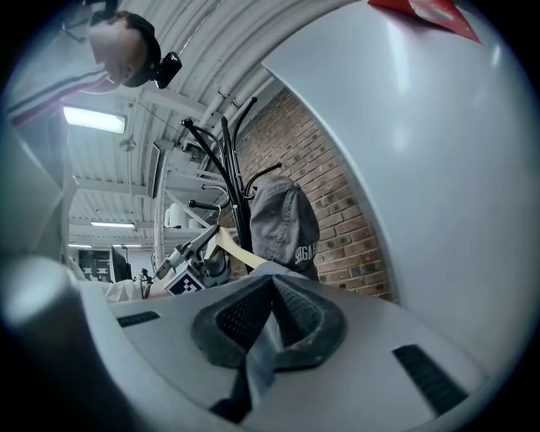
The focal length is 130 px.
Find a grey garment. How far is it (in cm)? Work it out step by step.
Location: (283, 224)
Edges: (249, 225), (319, 228)
Apparent size = √((319 - 249)² + (228 - 225)²) = 70 px
True size ≈ 12.7 cm
Distance = focal length · true size / apparent size = 130 · 12.7 / 70 = 23.6 cm
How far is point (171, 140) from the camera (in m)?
1.389
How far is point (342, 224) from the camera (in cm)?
63.2
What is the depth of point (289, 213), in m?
0.212
